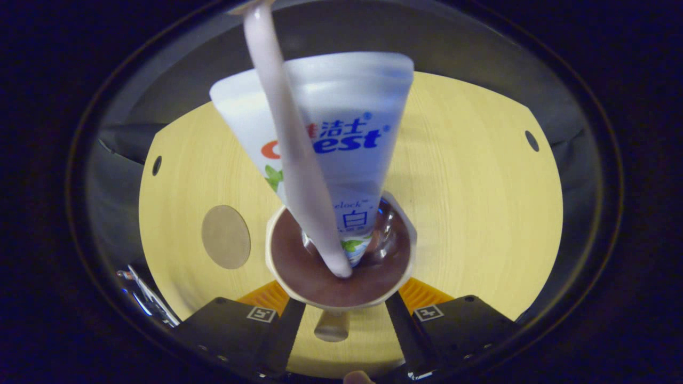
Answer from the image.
**Say which is more distant from the camera: pixel x=293, y=289 or pixel x=472, y=245. Use a full sentence.**
From the camera's viewpoint, the farther of pixel x=293, y=289 and pixel x=472, y=245 is pixel x=472, y=245.

**Would you say pixel x=242, y=198 sits under 9 centimeters away from the camera?**
no

**In this image, is pixel x=402, y=298 over 3.9 centimeters away from the camera?**
yes

**Checking: how far is pixel x=211, y=277 from my camera right now? Tell me briefly.**
Judging by eye, pixel x=211, y=277 is 18.7 centimeters from the camera.

